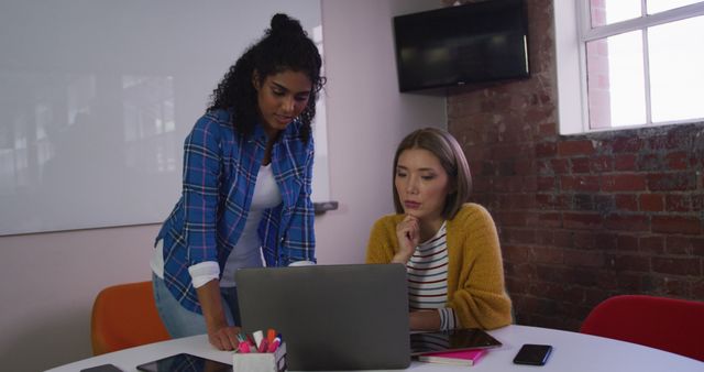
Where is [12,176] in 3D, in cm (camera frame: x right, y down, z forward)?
(-123, -3, 220)

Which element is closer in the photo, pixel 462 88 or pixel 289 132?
pixel 289 132

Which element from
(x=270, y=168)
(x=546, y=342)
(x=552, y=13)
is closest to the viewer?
(x=546, y=342)

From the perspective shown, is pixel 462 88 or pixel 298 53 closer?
pixel 298 53

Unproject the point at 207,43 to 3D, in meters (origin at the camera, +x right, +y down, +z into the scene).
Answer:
(-0.65, -0.64, 2.73)

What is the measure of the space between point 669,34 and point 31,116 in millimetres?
2634

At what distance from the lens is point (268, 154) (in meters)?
1.60

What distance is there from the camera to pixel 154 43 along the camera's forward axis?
2.55 meters

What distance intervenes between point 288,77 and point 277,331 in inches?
24.7

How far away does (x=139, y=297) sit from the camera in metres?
2.16

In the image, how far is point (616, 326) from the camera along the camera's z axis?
1575 mm

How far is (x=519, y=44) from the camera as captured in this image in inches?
117

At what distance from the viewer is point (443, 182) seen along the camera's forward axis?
1.72 meters

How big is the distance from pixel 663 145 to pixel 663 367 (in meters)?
1.63

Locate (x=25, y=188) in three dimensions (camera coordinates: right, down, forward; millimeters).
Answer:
(-1199, 10, 2229)

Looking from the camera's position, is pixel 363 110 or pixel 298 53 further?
pixel 363 110

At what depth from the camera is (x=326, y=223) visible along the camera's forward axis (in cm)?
316

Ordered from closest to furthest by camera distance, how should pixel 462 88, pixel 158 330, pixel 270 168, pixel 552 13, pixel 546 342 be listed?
pixel 546 342, pixel 270 168, pixel 158 330, pixel 552 13, pixel 462 88

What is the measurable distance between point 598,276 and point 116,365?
222 cm

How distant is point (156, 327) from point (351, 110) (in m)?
1.61

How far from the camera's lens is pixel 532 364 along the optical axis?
3.66 feet

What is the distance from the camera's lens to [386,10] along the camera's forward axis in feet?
11.3

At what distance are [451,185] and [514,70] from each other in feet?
4.88
